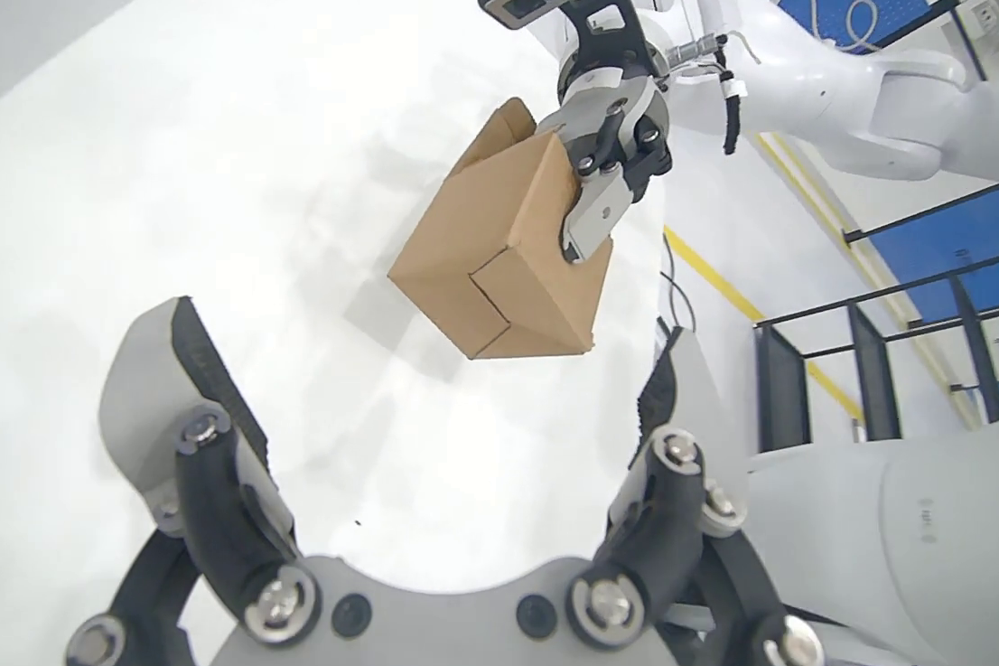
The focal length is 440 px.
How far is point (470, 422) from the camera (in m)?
0.35
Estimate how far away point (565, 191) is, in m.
0.21
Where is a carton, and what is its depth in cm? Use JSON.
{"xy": [500, 252], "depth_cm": 17.8}
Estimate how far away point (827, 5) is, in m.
2.20
